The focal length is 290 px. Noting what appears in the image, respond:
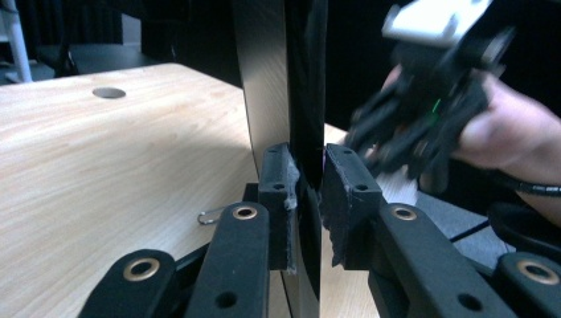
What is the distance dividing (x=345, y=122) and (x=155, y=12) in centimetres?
82.9

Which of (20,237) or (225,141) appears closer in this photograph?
(20,237)

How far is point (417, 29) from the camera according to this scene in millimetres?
181

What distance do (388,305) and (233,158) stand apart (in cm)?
35.5

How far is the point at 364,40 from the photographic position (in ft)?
3.531

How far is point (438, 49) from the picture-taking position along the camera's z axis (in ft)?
0.584

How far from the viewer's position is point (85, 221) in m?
0.258

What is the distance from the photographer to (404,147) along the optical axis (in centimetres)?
18.9

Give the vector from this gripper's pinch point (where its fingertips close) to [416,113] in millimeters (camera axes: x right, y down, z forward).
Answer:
(90, -41, 98)

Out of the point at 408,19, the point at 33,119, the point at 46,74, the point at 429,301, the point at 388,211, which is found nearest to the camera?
the point at 429,301

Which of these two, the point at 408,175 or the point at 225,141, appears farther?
the point at 225,141

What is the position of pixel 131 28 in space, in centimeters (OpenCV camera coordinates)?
(-125.8, -110.4, 240.8)

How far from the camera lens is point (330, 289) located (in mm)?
259

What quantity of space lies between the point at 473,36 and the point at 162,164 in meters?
0.331

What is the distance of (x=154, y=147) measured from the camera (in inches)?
15.07

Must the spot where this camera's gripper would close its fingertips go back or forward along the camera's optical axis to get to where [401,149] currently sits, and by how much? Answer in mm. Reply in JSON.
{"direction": "forward", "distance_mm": 76}

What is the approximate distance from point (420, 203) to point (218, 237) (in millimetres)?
1734

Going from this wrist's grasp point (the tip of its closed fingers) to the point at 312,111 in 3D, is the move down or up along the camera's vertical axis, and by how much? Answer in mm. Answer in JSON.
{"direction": "up", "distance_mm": 22}

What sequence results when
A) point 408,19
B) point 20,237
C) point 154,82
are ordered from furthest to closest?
point 154,82
point 20,237
point 408,19

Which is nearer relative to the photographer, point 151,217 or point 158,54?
point 151,217

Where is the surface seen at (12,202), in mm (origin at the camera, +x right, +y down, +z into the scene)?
(-242, 39, 257)

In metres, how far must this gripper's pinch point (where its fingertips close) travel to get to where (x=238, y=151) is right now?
0.322

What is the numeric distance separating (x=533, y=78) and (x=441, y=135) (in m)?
1.071

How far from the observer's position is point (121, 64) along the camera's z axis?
1032 mm

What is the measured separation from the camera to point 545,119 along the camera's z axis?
0.223 meters

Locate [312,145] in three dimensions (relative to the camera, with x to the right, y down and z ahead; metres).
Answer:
(0.011, -0.005, 0.094)

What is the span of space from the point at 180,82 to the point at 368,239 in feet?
1.987
